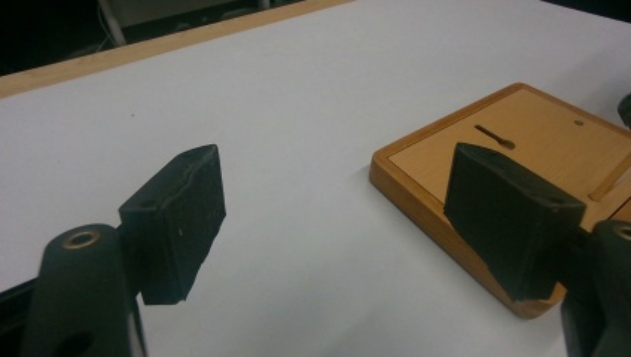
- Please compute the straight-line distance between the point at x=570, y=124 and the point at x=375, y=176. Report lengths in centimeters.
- 15.4 centimeters.
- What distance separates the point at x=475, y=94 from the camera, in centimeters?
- 30.0 centimeters.
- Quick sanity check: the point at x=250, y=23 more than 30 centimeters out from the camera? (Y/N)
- Y.
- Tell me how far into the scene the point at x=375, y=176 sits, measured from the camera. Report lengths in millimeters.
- 211 millimeters.
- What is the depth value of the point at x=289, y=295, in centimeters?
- 16.4 centimeters.
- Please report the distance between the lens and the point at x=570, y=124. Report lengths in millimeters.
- 234 millimeters.
